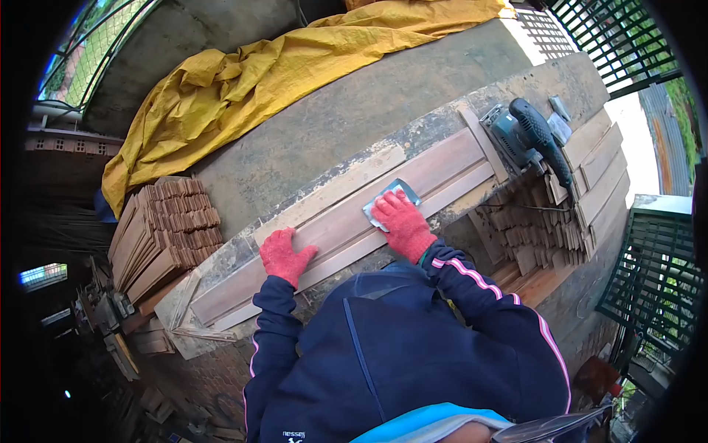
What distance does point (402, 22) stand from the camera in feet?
3.576

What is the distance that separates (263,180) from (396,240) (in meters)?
1.070

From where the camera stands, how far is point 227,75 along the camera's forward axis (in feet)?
3.280

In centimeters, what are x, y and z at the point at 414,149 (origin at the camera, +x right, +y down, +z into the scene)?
(11.8, -16.1, 52.3)

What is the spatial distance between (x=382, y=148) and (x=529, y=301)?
3.593 ft

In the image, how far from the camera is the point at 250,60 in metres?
1.053

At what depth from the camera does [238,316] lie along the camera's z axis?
0.555 metres

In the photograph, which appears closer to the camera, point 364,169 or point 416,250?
point 416,250

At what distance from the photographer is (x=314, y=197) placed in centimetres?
53.2

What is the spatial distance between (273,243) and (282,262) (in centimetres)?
5.0

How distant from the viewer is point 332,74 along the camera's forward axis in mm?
1191

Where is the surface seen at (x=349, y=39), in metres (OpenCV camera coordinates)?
(-0.096, -1.084, 1.084)

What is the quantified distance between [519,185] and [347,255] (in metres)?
0.723

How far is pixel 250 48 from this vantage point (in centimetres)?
106.9

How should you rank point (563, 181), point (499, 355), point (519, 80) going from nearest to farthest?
1. point (499, 355)
2. point (563, 181)
3. point (519, 80)

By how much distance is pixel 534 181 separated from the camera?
0.658 m

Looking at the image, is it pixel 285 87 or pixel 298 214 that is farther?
pixel 285 87

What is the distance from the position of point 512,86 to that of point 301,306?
882 millimetres

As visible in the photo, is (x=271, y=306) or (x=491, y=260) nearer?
(x=271, y=306)

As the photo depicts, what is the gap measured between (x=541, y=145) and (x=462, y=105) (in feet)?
0.763

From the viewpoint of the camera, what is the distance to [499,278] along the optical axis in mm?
1168

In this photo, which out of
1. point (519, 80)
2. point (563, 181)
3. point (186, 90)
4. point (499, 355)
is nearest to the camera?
point (499, 355)

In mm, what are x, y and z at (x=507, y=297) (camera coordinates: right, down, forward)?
(243, 139, 315)
